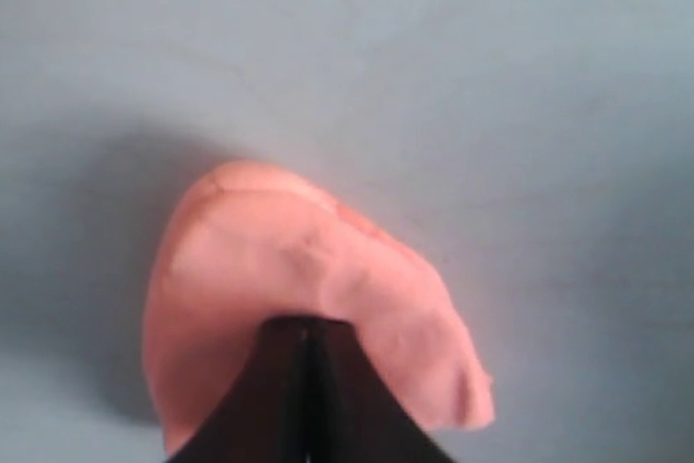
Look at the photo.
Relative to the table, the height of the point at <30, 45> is 0.0 inches.
